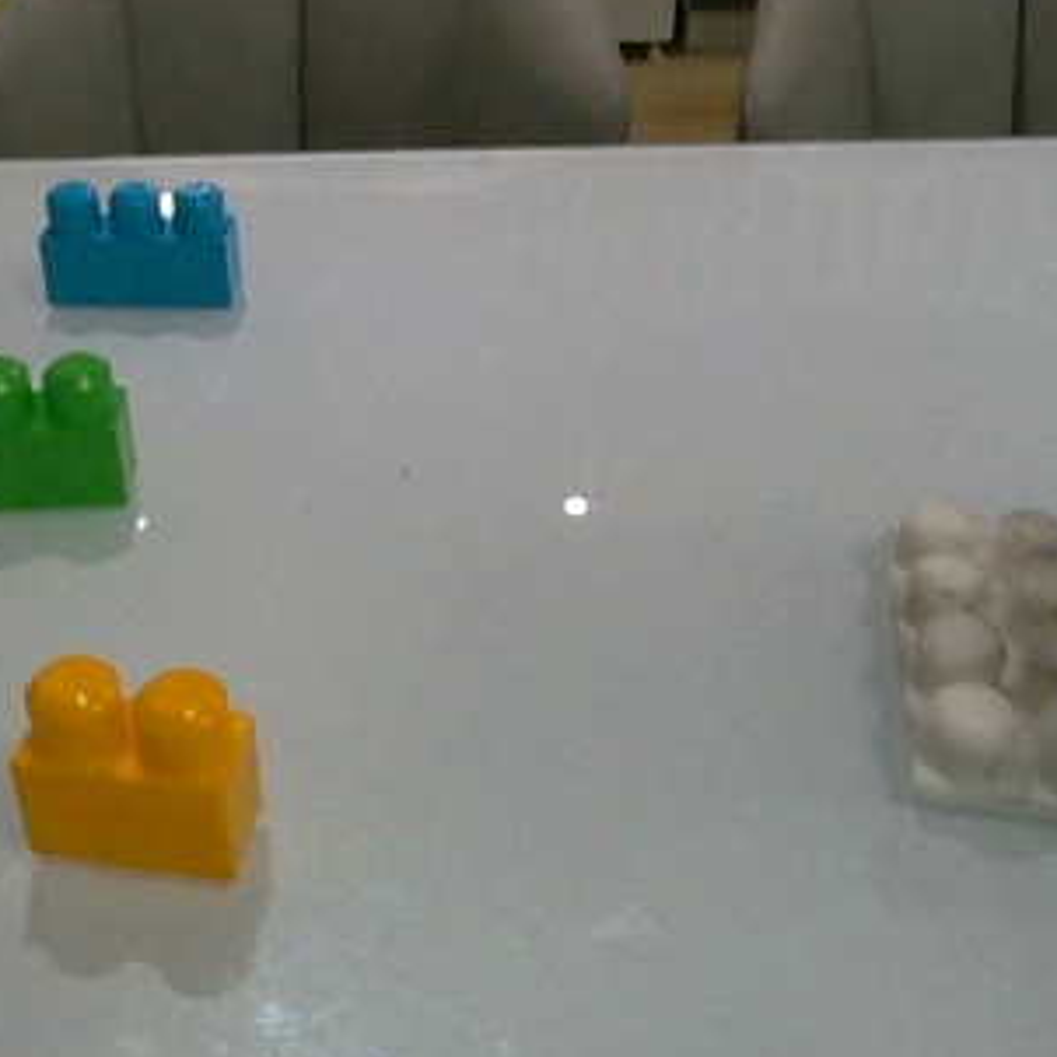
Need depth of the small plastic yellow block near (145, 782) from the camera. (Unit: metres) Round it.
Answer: 0.38 metres
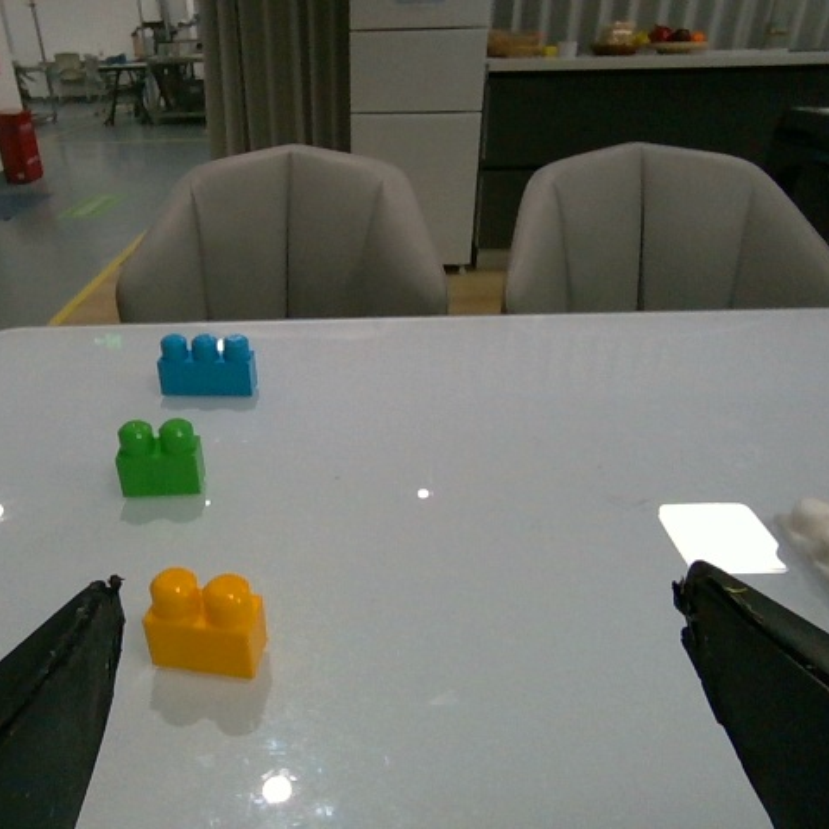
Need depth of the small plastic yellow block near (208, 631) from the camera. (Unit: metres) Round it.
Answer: 0.38 metres
